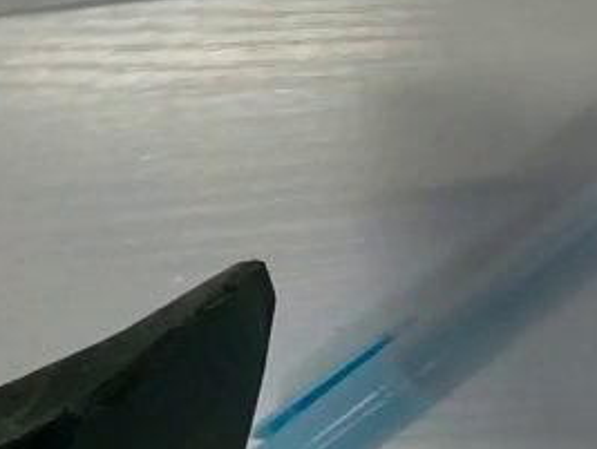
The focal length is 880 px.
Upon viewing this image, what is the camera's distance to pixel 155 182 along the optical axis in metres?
0.208

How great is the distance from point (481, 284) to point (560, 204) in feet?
0.083

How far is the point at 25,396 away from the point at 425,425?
0.408ft

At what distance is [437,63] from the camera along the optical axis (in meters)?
0.186

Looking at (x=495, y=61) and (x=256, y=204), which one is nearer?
(x=495, y=61)

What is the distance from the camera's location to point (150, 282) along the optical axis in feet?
0.700

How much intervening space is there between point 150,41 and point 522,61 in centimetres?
8.2

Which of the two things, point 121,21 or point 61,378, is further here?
point 121,21

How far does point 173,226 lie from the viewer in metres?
0.209

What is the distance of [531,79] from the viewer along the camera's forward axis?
0.596 ft

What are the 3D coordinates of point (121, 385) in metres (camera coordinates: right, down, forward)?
(-0.018, 0.017, 0.098)

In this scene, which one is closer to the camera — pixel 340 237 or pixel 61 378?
pixel 61 378

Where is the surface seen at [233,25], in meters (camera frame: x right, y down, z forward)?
(-0.014, -0.043, 0.195)

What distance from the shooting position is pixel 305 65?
0.193 meters

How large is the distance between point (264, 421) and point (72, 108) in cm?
8.3

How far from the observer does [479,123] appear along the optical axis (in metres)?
0.186

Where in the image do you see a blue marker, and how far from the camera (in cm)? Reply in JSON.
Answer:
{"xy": [455, 320], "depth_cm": 19.7}

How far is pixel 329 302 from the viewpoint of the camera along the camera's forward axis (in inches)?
8.02
